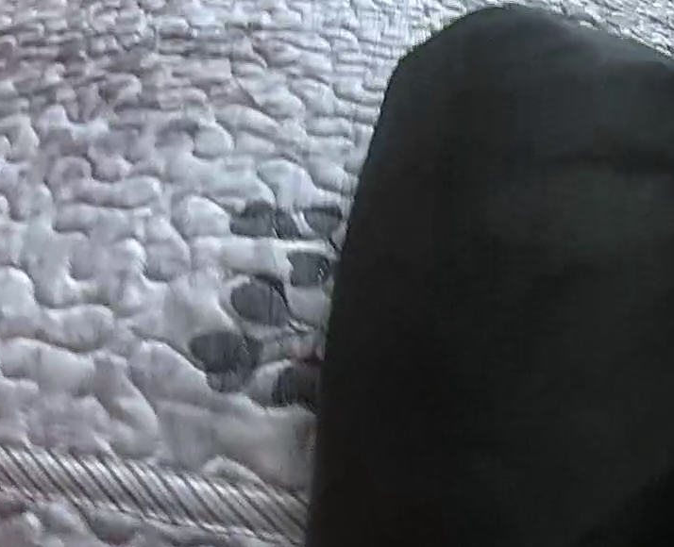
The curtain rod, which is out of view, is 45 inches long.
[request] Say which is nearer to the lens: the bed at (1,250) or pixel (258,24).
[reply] the bed at (1,250)
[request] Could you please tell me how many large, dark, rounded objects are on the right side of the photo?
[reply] There is one large dark object on the right side.
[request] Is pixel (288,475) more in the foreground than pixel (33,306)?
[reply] yes
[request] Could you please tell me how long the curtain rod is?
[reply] The curtain rod is 45 inches long.
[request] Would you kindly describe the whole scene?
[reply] A pale, quilted fabric with a wavy stitched texture fills much of the view, with some dark grey, leaf-like shapes printed on it and a striped band near the bottom left. A large, dark, rounded object covers most of the right side.
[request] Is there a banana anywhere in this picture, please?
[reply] No, there isn't.
